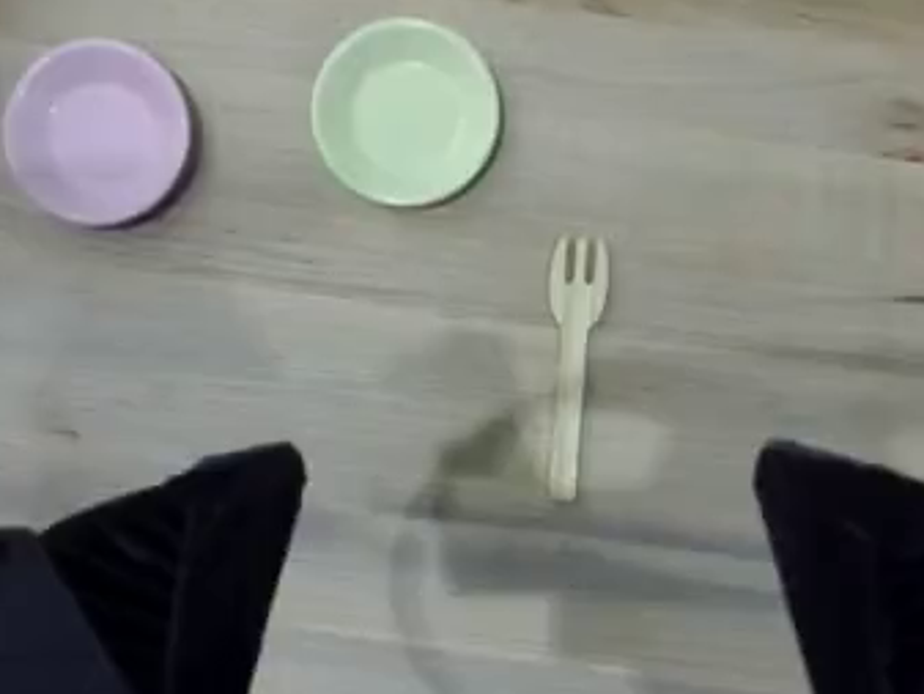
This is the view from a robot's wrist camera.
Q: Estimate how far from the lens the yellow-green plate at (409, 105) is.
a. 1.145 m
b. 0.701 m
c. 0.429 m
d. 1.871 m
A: c
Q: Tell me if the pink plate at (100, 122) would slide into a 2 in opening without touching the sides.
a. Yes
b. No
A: b
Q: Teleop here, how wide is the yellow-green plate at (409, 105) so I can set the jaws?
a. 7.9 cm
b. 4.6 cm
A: a
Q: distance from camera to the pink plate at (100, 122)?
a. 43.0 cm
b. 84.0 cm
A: a
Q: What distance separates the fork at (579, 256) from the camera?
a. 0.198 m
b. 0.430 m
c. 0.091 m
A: b
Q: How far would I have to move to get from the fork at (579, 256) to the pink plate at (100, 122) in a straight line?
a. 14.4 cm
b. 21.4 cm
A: b
